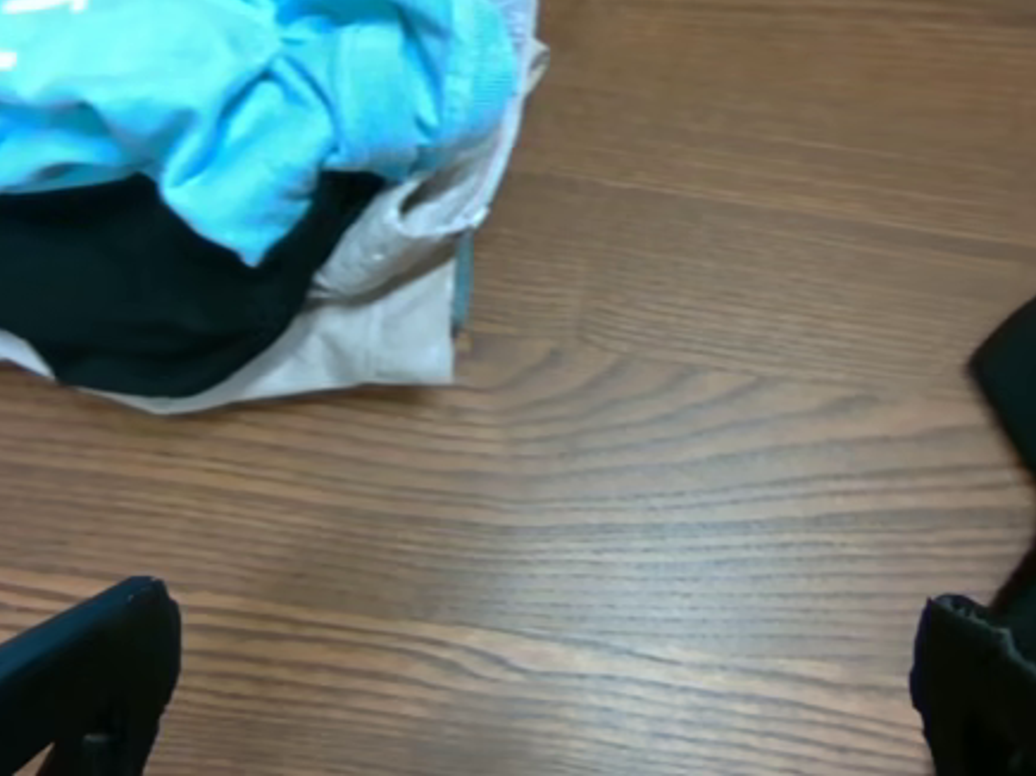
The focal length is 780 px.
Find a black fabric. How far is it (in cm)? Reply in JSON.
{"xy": [77, 265], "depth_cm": 25.0}
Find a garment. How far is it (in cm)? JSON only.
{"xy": [308, 41], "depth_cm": 24.3}
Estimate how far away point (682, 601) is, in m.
0.311
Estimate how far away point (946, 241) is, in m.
0.388
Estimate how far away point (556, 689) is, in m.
0.294
